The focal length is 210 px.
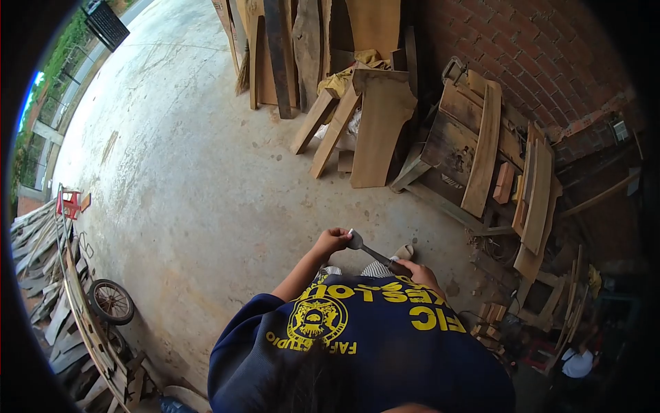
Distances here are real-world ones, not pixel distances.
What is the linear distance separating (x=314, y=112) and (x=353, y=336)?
3.834 ft

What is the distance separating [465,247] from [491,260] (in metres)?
0.295

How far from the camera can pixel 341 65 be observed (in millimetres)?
1173

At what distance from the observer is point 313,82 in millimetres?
1231

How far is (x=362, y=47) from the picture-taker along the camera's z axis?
3.293ft

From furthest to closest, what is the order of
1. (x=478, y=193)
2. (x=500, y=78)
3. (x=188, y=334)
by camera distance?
(x=188, y=334) > (x=500, y=78) > (x=478, y=193)

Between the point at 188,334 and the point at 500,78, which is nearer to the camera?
the point at 500,78

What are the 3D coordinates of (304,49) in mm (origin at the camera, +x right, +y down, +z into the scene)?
(-167, -949, 1007)

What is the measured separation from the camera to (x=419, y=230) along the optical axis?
1.434m

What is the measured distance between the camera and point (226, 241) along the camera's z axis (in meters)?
1.404

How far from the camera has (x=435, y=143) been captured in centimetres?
71.8

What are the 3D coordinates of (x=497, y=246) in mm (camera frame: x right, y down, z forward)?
(1352, 320, 1316)

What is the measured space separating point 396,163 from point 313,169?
1.852 feet

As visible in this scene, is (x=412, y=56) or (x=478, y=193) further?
(x=412, y=56)

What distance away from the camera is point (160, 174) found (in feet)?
4.905

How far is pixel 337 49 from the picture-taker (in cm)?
113.2

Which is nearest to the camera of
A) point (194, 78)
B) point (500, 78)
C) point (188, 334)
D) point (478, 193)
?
point (478, 193)

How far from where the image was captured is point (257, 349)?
7.42 inches

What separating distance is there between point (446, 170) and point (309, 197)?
964 mm

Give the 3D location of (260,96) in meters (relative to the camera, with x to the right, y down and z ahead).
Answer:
(-0.589, -0.907, 1.501)

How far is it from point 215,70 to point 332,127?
1678mm

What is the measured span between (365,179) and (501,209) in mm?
893

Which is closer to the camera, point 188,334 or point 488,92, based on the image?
point 488,92
